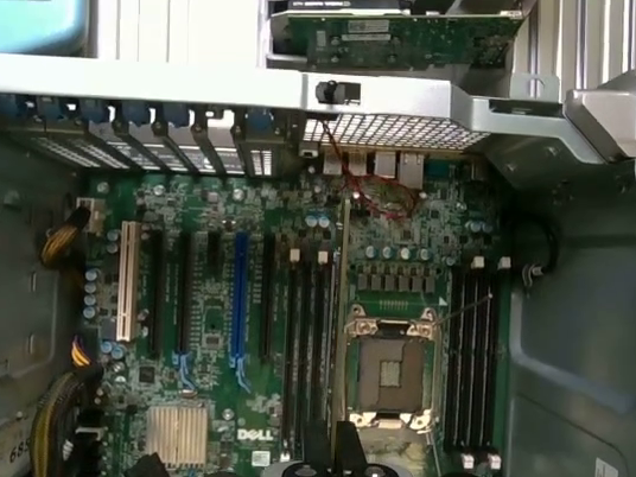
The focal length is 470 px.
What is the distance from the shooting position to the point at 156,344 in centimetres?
33.1

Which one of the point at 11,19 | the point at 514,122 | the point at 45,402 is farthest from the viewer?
the point at 11,19

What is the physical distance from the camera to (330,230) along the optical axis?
357 millimetres

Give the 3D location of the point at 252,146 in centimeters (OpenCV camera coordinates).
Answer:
(-3.6, -5.0, 25.4)

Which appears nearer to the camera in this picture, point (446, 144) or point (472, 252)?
point (446, 144)

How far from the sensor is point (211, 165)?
31.4 cm

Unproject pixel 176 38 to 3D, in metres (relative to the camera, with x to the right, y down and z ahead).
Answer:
(-0.113, -0.160, 0.372)

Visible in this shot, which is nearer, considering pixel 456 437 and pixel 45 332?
pixel 45 332

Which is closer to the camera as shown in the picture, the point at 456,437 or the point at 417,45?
the point at 417,45

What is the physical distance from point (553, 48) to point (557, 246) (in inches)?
7.41

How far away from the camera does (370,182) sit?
35.5 centimetres

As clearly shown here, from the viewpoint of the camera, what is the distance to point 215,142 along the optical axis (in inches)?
10.25

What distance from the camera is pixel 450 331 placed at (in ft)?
1.186

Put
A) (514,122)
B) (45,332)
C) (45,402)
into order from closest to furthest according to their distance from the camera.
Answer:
(514,122)
(45,402)
(45,332)

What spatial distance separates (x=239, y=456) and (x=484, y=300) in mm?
221

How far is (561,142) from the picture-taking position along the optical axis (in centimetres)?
23.6

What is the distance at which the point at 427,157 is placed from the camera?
0.346 meters

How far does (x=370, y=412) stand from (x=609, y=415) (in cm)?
15.6

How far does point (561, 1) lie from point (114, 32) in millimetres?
368

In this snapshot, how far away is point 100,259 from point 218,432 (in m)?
0.158

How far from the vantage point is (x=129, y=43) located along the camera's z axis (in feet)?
1.206

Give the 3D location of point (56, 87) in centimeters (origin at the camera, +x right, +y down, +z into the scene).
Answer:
(-11.1, -6.4, 19.3)

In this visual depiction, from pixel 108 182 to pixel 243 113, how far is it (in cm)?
15.8
